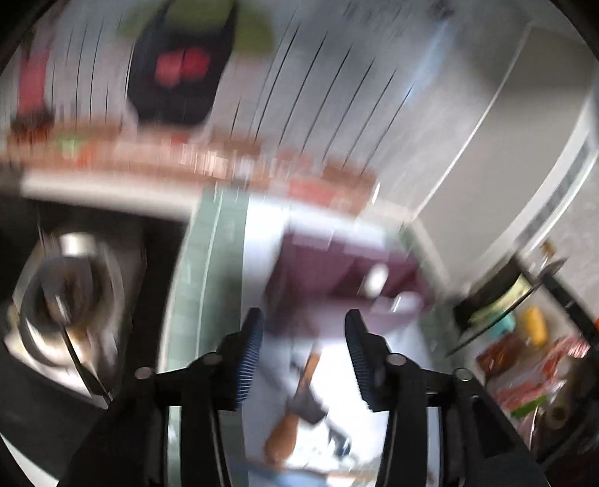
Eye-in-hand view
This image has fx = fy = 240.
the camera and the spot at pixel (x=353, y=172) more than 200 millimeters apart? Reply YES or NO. YES
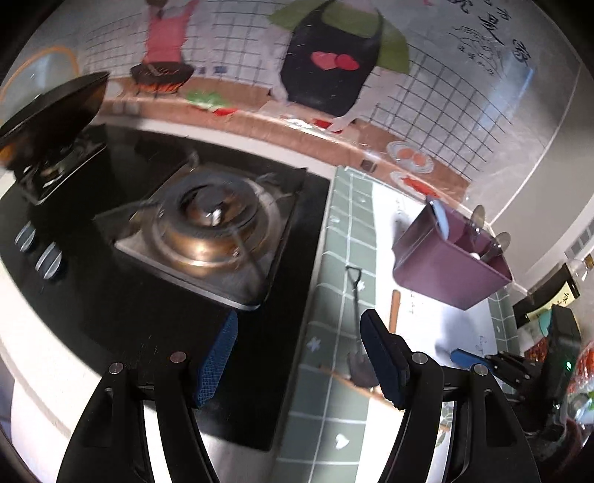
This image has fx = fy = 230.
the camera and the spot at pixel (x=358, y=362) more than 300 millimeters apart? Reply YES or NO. NO
